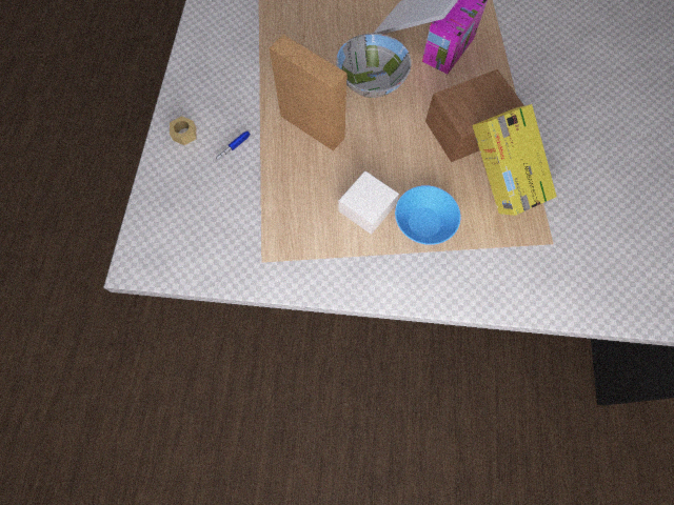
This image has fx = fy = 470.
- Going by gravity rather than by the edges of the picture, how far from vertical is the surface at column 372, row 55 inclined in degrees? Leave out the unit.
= 35
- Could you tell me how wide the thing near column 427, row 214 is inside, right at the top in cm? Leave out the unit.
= 9.3
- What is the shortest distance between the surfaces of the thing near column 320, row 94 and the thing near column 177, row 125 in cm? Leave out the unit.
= 14.3
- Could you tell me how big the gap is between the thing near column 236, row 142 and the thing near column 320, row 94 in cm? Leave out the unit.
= 6.2
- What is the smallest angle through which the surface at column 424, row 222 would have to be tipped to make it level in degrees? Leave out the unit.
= 0
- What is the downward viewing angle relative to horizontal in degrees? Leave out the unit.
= 69
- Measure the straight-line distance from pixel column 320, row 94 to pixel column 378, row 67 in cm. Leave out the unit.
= 22.1
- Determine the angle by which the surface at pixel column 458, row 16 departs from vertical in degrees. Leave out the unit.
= 90
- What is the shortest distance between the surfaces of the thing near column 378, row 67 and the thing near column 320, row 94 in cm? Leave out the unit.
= 5.9
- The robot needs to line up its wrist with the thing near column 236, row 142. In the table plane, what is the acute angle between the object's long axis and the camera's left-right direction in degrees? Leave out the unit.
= 47
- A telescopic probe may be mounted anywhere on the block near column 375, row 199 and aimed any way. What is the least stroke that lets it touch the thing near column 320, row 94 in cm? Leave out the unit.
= 7.7
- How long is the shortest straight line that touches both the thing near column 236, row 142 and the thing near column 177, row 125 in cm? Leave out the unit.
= 5.4
